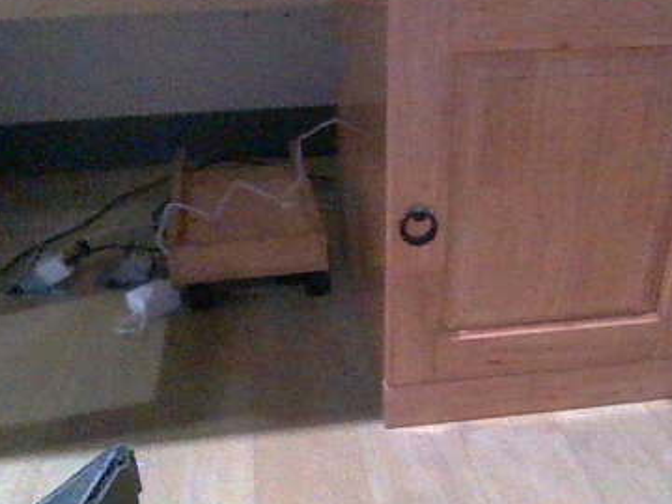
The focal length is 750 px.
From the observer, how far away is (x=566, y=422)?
951mm

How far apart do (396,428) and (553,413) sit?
0.212 metres

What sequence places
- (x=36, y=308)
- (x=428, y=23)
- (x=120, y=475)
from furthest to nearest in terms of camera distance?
(x=36, y=308)
(x=428, y=23)
(x=120, y=475)

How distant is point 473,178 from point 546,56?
145 mm

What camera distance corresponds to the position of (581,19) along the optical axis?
0.753 metres

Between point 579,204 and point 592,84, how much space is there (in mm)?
136

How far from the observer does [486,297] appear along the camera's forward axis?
886 millimetres

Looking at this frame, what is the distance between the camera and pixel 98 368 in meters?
1.126

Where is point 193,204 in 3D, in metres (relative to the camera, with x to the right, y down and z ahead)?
(-0.283, -0.092, 1.508)

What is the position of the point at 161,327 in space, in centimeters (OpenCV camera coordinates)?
(-28.3, 12.4, 121.9)

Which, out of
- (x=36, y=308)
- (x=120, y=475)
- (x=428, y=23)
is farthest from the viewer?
(x=36, y=308)

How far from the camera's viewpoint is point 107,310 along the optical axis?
1279 millimetres

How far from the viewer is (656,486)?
33.27 inches

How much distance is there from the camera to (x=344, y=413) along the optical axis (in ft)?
3.265

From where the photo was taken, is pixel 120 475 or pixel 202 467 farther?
pixel 202 467

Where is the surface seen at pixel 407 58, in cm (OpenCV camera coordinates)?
(7.2, -19.2, 75.6)

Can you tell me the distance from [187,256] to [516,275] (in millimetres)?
631

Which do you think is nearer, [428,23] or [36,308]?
[428,23]

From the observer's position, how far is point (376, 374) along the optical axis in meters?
1.074

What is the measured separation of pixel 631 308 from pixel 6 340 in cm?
95.1

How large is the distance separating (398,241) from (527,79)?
221 millimetres

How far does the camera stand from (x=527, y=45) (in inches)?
29.96

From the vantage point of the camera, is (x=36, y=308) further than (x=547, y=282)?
Yes
